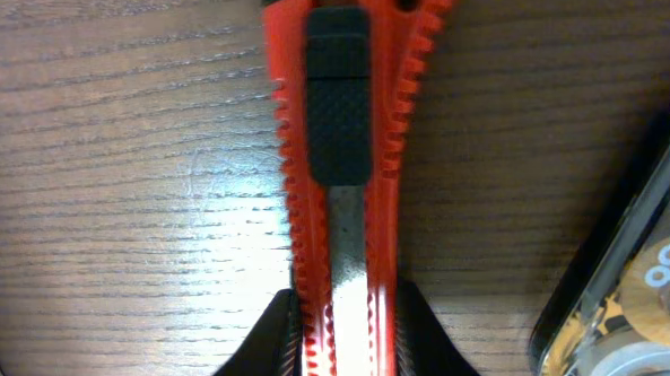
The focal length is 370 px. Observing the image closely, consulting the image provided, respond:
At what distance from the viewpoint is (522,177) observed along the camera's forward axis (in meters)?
0.085

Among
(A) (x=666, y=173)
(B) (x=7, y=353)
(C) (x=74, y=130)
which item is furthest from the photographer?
(B) (x=7, y=353)

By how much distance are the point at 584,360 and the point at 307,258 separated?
7.1 centimetres

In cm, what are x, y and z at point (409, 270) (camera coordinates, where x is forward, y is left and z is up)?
(9.7, -2.0, -2.2)

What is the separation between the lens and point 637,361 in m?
0.083

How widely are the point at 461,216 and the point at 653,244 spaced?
0.124 ft

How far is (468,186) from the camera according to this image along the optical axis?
8.7 centimetres

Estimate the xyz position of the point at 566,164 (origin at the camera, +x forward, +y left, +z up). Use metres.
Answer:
(0.083, -0.053, 0.005)

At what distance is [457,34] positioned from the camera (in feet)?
0.248

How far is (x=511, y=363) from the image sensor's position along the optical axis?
104 mm

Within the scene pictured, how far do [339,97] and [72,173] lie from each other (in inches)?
3.03

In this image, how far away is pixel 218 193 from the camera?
0.314 ft

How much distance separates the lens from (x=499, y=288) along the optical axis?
96 millimetres

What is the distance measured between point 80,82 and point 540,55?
10.6cm

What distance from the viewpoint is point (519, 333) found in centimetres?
10.0

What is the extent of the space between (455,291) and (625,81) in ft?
0.203

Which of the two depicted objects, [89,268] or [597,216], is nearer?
[597,216]

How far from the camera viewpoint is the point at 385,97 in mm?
72

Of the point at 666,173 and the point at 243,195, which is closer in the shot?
the point at 666,173

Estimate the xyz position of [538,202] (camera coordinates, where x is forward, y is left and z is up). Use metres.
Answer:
(0.086, -0.049, -0.003)

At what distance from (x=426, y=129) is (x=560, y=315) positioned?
56mm

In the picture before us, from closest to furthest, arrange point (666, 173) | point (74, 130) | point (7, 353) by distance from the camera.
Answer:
point (666, 173)
point (74, 130)
point (7, 353)
